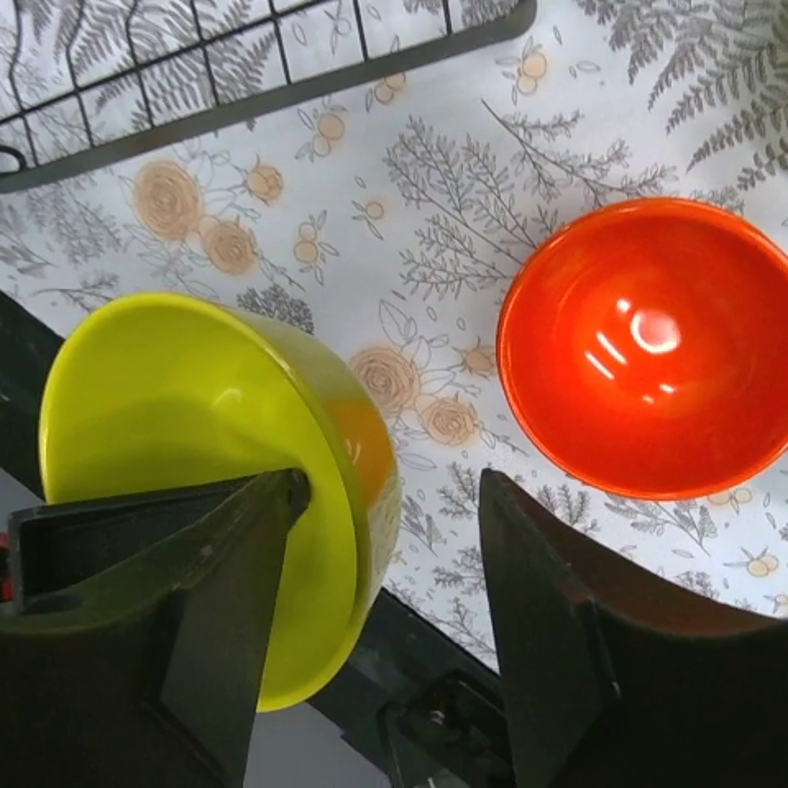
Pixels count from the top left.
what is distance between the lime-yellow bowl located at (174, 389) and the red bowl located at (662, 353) 19.8 cm
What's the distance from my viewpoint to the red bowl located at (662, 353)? 27.3 cm
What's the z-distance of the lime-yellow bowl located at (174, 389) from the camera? 20.4 cm
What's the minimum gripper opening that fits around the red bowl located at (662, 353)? 11.0 cm
